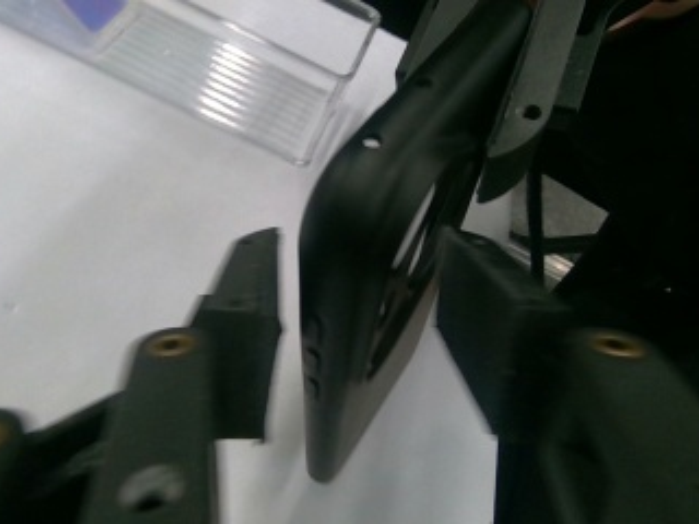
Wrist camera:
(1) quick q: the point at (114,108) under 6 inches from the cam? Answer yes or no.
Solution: No
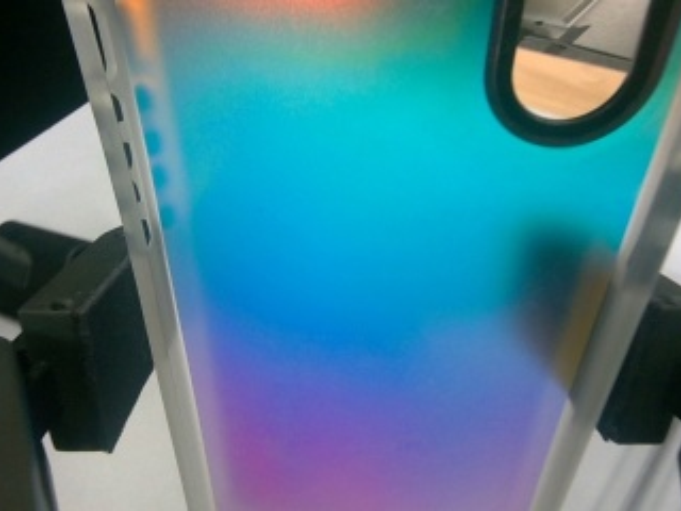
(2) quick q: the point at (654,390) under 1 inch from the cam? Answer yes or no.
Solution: No
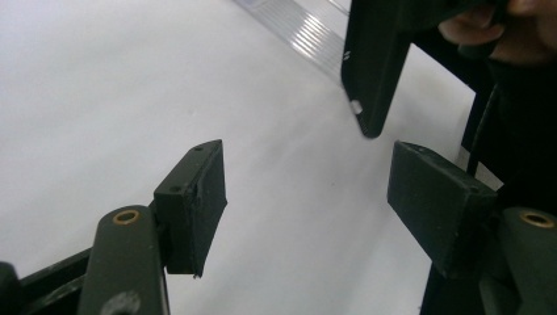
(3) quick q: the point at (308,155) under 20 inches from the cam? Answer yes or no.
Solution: Yes
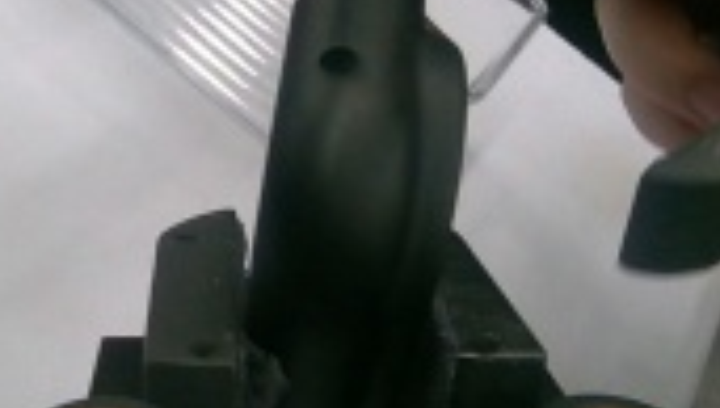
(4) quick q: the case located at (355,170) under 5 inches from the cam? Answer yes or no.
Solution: Yes
